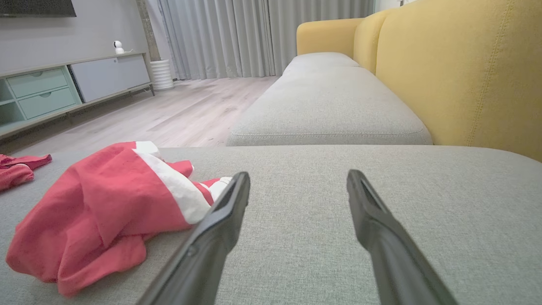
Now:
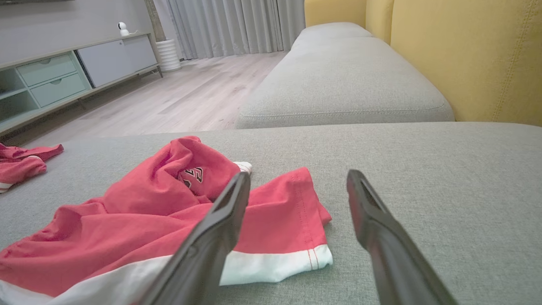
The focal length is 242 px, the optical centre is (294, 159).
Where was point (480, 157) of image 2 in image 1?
[451, 176]
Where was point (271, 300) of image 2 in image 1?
[253, 302]
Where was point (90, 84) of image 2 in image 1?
[80, 99]
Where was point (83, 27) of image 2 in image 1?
[78, 43]
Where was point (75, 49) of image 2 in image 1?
[68, 64]
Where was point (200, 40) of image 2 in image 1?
[194, 62]
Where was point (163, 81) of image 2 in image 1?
[155, 99]
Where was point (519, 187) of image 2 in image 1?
[485, 202]
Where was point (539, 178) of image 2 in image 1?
[503, 195]
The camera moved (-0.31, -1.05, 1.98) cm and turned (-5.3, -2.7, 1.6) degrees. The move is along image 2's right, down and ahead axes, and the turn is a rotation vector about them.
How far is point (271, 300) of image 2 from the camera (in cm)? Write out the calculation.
Match in image 1: (253, 302)
Lens distortion: small
Corrected for the turn = (253, 302) rotated by (5.3, 2.7, -1.6) degrees = (270, 273)
Shift in y = 273 - 300 = -27 px
Pixels from centre = 273 - 159 = 114 px
Depth = (focal length × move down - pixels from centre × move ahead) / shift = (242 × (-1.05) - 114 × 1.98) / (-27) = (-254.1 - 225.72) / (-27) = -479.82 / (-27) = 17.8 cm
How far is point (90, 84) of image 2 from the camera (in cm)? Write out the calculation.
Match in image 1: (80, 99)
Lens distortion: too large to triangulate
Depth ≈ 200.5 cm
